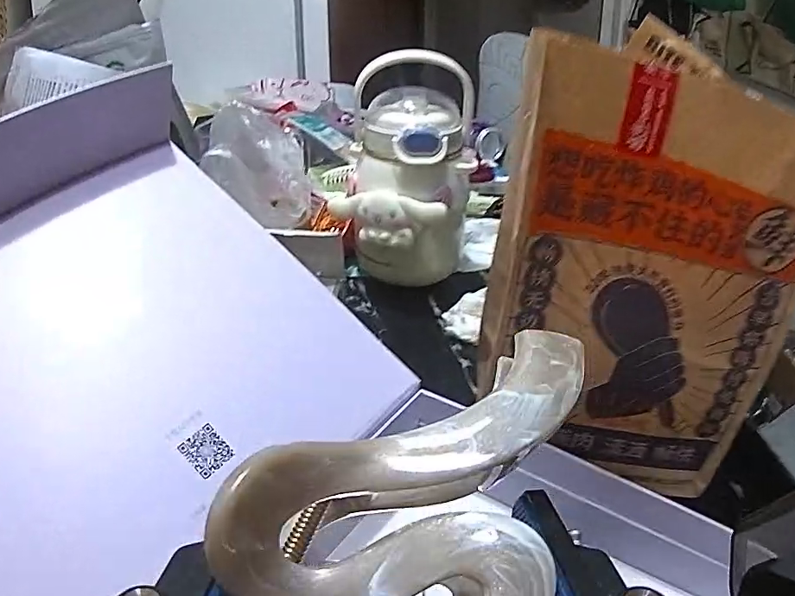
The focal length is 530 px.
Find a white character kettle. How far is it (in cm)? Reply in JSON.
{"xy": [410, 187], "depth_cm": 38.7}
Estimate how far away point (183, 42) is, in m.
0.715
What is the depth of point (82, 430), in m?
0.196
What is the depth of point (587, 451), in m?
0.277
